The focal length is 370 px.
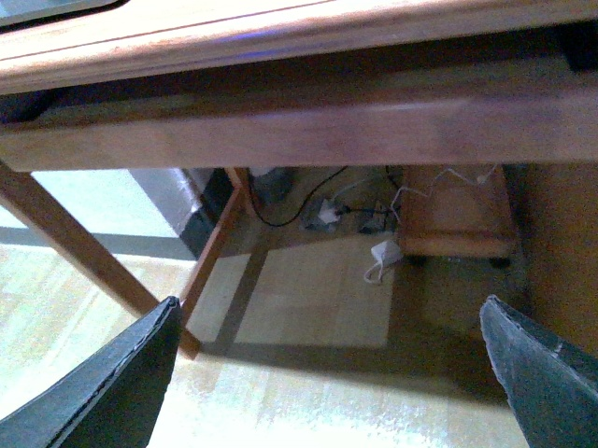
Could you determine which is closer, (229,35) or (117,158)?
(229,35)

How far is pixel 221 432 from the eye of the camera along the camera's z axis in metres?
0.84

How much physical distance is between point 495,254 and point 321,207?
1.806ft

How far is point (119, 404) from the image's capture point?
0.236 ft

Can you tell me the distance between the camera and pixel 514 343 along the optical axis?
0.09m

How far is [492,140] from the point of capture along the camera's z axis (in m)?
0.21

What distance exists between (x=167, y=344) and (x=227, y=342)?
0.95 metres

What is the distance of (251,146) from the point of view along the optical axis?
26.7 cm

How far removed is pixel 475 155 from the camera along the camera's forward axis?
0.723 ft

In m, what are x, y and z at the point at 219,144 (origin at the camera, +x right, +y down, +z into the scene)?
(-0.059, -0.062, 0.275)

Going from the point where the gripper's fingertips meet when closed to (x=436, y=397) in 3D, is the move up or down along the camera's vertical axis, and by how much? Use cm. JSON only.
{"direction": "down", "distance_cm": 32.7}

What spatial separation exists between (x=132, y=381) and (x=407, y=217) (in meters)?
0.94

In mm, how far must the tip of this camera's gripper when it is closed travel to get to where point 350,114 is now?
153

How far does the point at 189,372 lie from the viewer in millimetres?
957

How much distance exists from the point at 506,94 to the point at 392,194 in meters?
1.00

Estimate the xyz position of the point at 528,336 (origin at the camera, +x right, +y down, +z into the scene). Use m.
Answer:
(0.051, 0.024, 0.082)

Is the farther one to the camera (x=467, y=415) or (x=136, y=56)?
(x=467, y=415)

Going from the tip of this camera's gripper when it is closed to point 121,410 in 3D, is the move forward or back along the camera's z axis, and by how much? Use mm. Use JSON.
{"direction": "back", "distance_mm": 28}

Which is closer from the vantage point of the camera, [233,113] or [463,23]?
[463,23]

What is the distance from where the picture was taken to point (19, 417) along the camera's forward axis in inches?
2.37

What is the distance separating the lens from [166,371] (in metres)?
0.09

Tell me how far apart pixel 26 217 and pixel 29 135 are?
10.19 inches

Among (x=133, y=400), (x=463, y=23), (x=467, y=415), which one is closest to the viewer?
(x=133, y=400)

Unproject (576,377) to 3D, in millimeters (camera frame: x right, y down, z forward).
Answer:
(53, 28, 70)

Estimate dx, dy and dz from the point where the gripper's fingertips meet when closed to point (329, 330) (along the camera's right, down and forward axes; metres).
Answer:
(0.067, 0.232, 0.825)

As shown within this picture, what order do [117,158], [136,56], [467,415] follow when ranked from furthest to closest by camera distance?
[467,415] > [117,158] > [136,56]

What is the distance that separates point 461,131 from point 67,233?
0.62 metres
